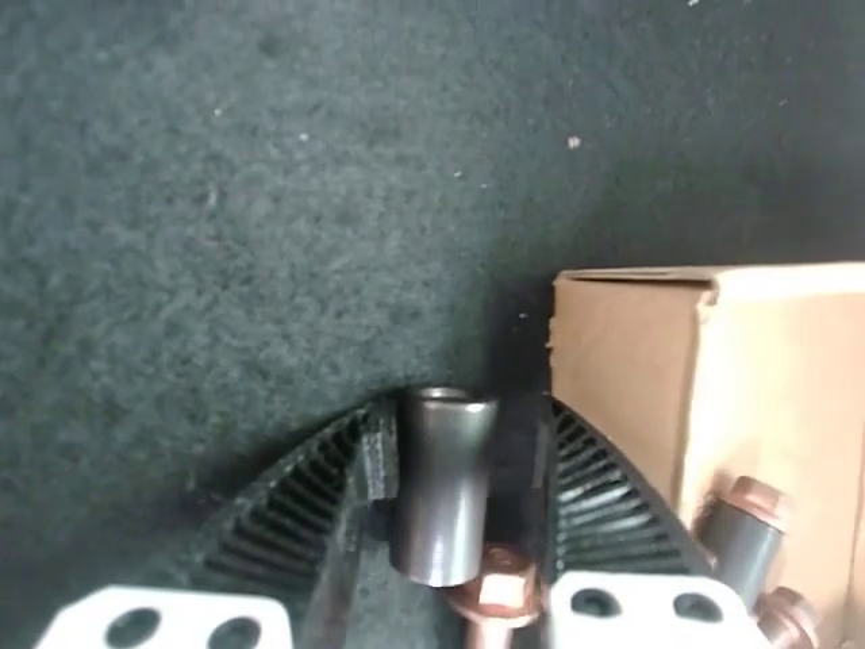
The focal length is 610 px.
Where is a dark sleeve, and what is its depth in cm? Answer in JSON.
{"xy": [443, 479], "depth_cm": 12.0}
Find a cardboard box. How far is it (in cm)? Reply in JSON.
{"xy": [756, 365], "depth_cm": 18.7}
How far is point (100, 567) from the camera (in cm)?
10.9
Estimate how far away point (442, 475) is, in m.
0.120
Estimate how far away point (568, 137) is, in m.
0.144
